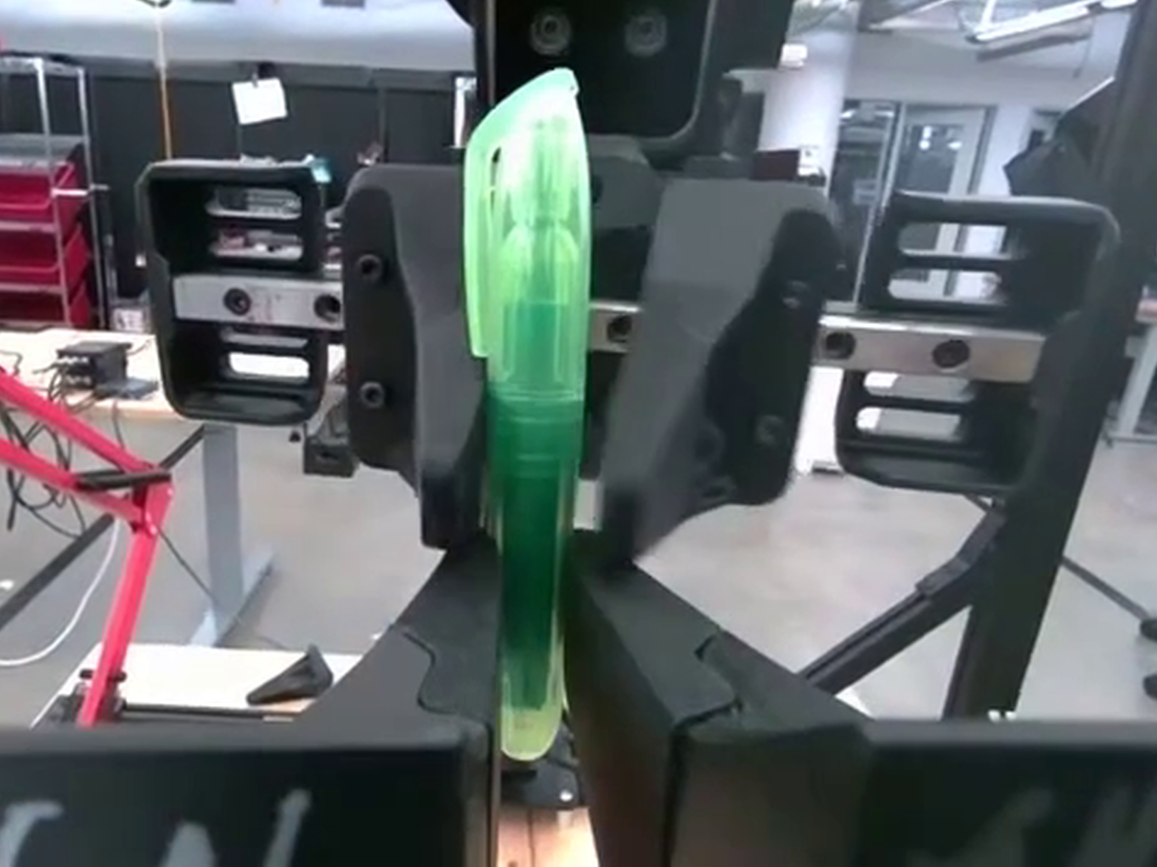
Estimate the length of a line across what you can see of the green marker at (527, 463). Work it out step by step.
True size ~ 8.7 cm
Endpoints: (527, 86), (527, 758)
Size in the image = 758 - 86 = 672 px
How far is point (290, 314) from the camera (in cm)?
17.2
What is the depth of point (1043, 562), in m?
0.535
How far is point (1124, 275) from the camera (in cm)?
47.3
